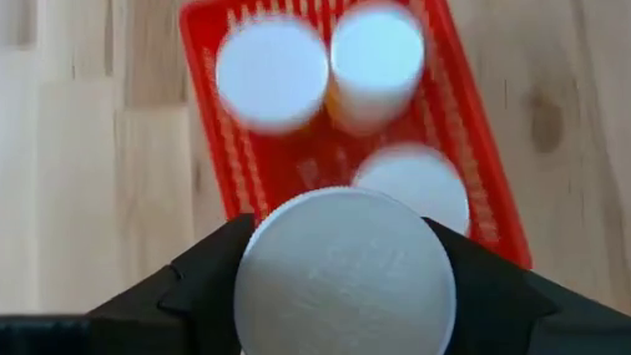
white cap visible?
yep
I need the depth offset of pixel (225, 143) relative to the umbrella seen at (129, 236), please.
not in view
